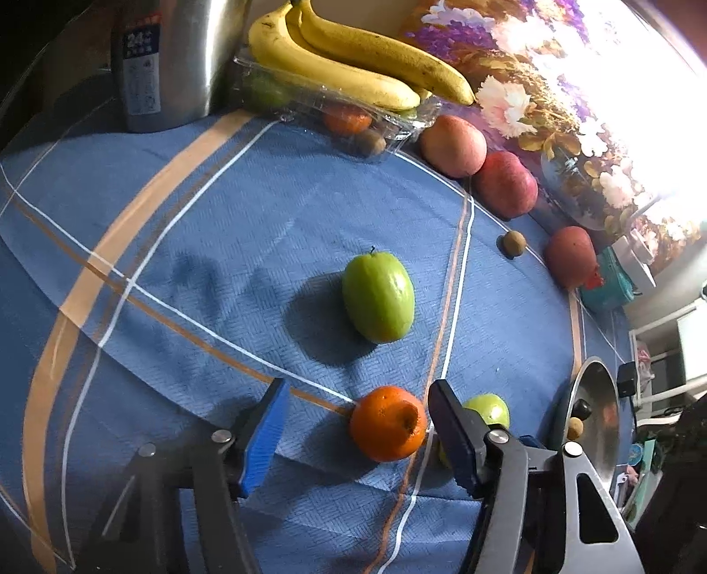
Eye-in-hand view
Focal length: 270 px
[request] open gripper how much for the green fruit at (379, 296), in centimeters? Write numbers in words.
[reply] four centimetres
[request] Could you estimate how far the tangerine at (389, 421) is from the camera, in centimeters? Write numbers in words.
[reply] twelve centimetres
